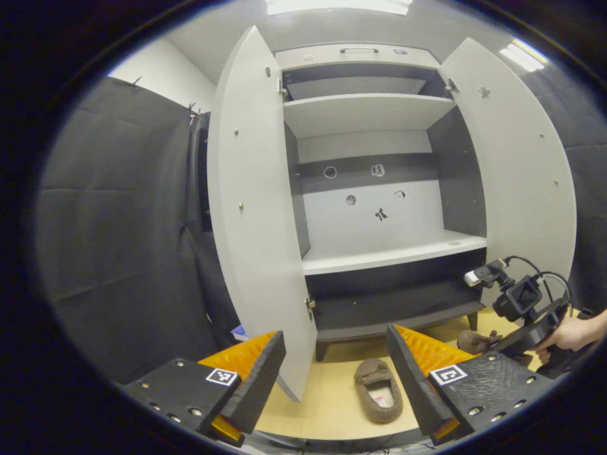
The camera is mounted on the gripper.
Operator: Estimate the camera's range to the open shoe cabinet near column 367, row 259. Give it in centimetres.
Robot: 44.1
Operator: From the camera's point of view, which is nearer: the point at column 444, row 129 or the point at column 370, row 373?
Robot: point at column 370, row 373
Operator: Going by depth from the camera, is the point at column 253, row 313 the nearer one relative to the point at column 314, row 129? Answer yes or no.
Robot: yes
Operator: Check whether the distance from the camera to the point at column 171, row 243 is below 40cm. Answer yes or no.
Robot: no
Operator: What's the distance from my viewpoint to the point at column 454, row 244 in centimetres?
Robot: 41.8
Operator: Estimate how far from the lens the point at column 300, row 133 is. Give it in centimetres.
Robot: 67.1
Operator: In three-dimensional space, how far apart are the point at column 300, row 133 and the open shoe cabinet near column 367, row 259 in centimetres?
Robot: 55.4
